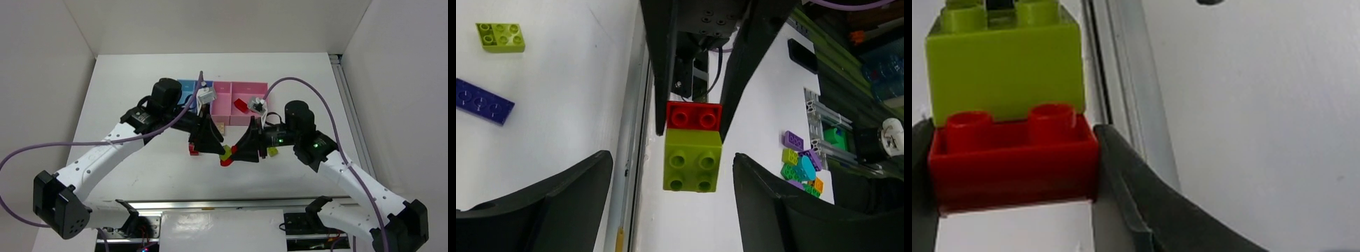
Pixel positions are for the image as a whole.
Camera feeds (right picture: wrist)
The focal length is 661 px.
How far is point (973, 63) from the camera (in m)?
0.134
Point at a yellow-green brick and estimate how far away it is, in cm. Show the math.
Pixel: (1001, 54)
Opposite edges: (925, 62), (1081, 48)
Size in pixels = √((1081 - 925)² + (62 - 48)²) = 157 px
True size ≈ 3.2 cm
Distance from the camera = focal length × true size / size in pixels = 661 × 3.2 / 157 = 13.5 cm
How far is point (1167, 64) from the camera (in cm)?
42.3
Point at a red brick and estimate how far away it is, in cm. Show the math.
Pixel: (1013, 156)
Opposite edges: (929, 165), (1099, 148)
Size in pixels = √((1099 - 929)² + (165 - 148)²) = 171 px
True size ≈ 3.2 cm
Distance from the camera = focal length × true size / size in pixels = 661 × 3.2 / 171 = 12.4 cm
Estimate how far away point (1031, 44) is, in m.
0.134
